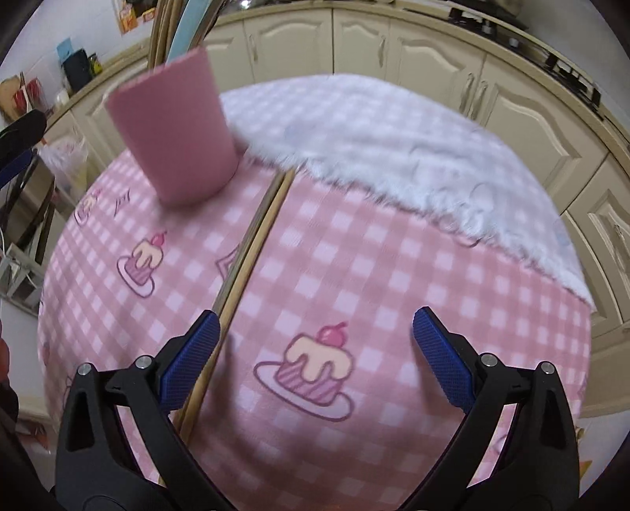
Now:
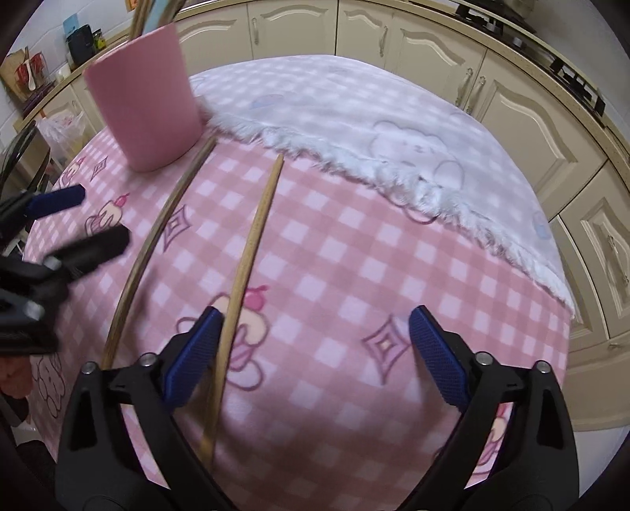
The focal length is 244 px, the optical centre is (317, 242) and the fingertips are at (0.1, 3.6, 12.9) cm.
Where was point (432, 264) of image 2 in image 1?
[481, 283]
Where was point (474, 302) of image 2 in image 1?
[515, 312]
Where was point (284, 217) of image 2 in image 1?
[348, 251]
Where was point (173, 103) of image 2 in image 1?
[208, 135]
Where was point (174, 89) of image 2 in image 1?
[207, 120]
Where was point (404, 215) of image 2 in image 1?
[453, 240]
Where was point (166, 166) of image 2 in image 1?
[205, 201]
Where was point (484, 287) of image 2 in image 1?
[521, 297]
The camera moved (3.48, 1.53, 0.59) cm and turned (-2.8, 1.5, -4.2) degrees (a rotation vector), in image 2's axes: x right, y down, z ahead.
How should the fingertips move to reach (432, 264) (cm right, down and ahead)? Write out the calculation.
Match in image 1: (481, 283)
Lens distortion: too large to triangulate
Estimated depth ≈ 12.9 cm
Right of the camera ≈ 6.6 cm
Down from the camera ≈ 1.3 cm
From the fingertips = (right, down, depth) - fingertips = (6.6, 1.3, 12.9) - (0.1, 3.6, 12.9) = (6.5, -2.3, 0.0) cm
If I closed now, would that point be between the fingertips? no
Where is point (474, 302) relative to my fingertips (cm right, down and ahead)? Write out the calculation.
Match in image 1: (515, 312)
Lens distortion: too large to triangulate
Estimated depth ≈ 11.7 cm
Right of the camera ≈ 9.1 cm
Down from the camera ≈ 3.5 cm
From the fingertips = (right, down, depth) - fingertips = (9.1, 3.5, 11.7) - (0.1, 3.6, 12.9) = (9.0, -0.1, -1.2) cm
If I closed now, would that point be between the fingertips? no
